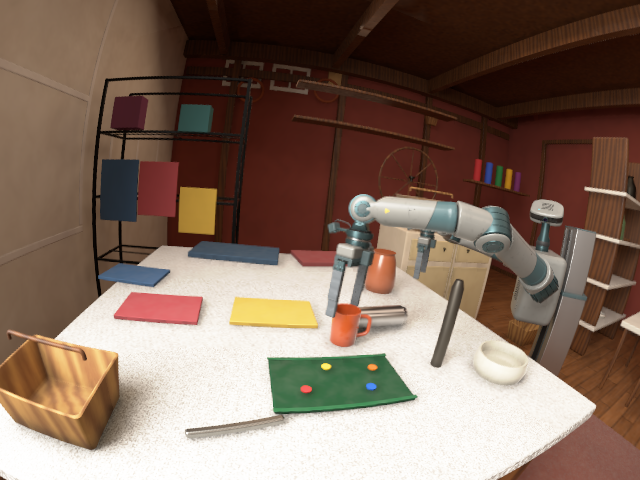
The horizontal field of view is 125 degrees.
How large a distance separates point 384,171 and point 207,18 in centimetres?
339.4

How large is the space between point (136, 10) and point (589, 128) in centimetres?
600.3

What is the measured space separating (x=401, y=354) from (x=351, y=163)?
385.6 cm

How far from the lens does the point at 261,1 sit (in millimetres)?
2404

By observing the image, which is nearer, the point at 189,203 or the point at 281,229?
the point at 189,203

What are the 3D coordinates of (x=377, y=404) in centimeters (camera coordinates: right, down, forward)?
(11.6, 33.2, 52.0)

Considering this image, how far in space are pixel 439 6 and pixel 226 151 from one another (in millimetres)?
3213

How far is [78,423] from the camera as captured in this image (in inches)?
9.79

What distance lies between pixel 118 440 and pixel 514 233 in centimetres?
95.2

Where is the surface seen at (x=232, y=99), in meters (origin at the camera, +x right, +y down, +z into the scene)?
(-1.225, -1.967, 3.653)

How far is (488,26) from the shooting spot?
2.163 meters

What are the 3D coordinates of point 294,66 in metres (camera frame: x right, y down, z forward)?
(-0.376, -2.561, 3.792)

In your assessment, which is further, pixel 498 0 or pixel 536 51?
pixel 536 51

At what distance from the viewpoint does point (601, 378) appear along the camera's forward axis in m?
1.505

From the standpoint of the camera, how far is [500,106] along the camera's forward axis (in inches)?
173.62

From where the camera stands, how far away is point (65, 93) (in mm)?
1140

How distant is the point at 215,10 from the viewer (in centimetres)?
218.6

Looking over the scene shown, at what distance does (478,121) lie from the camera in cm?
460.3

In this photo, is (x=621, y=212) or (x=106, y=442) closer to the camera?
(x=106, y=442)

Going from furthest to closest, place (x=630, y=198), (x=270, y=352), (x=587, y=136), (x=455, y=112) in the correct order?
(x=455, y=112) > (x=587, y=136) > (x=630, y=198) > (x=270, y=352)

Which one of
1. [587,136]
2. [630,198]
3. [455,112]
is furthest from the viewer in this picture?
[455,112]

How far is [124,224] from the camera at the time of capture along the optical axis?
94.59 inches

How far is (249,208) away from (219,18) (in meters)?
2.590
